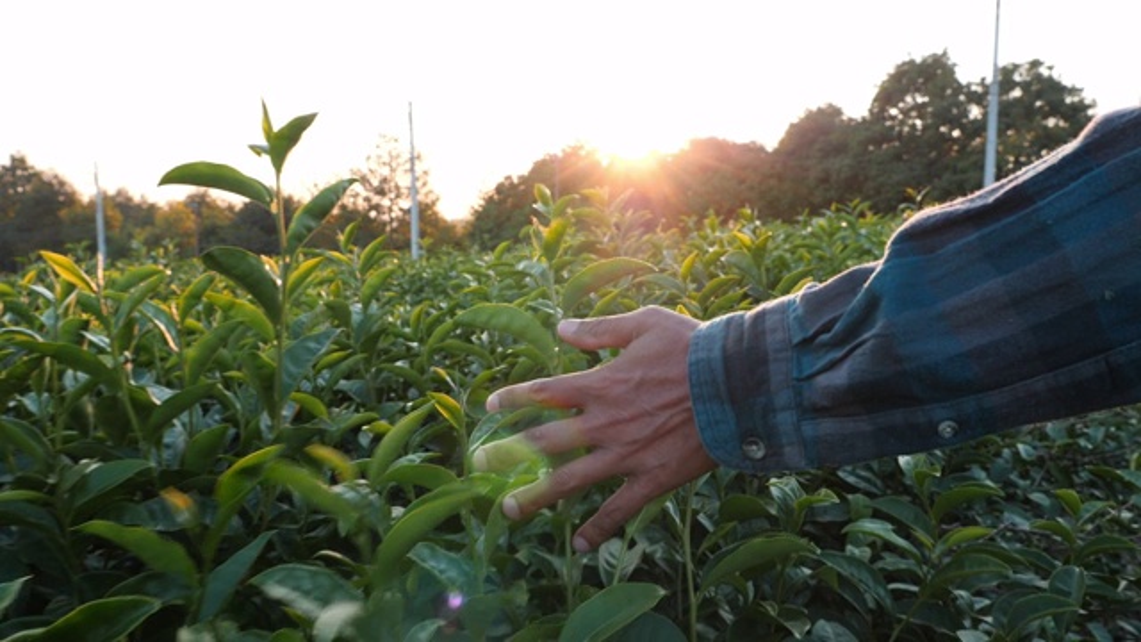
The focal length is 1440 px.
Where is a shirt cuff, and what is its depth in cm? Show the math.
Position in the image: (747, 391)
Endpoints: (737, 312), (760, 471)
Size in pixels = sqrt((760 - 737)**2 + (471 - 312)**2) = 161 px
Physical size ~ 12.3 cm
Distance from the camera = focal length * physical size / size in pixels = 1440 * 12.3 / 161 = 110.0 cm
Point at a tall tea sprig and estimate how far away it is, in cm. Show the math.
Position in the image: (266, 270)
Endpoints: (262, 102), (280, 427)
Size in pixels = sqrt((280 - 262)**2 + (427 - 102)**2) = 325 px
Physical size ~ 23.8 cm
Distance from the camera = focal length * physical size / size in pixels = 1440 * 23.8 / 325 = 105.5 cm
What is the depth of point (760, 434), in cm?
110.2
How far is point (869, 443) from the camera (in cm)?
109.4
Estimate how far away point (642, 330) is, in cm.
113.0
